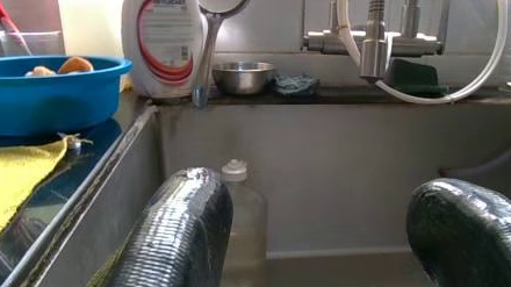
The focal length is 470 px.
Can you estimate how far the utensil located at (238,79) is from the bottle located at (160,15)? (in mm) ~118 mm
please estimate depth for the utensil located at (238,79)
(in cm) ~58.3 cm
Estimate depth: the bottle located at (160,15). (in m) ~0.542 m
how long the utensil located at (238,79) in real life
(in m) ~0.074 m
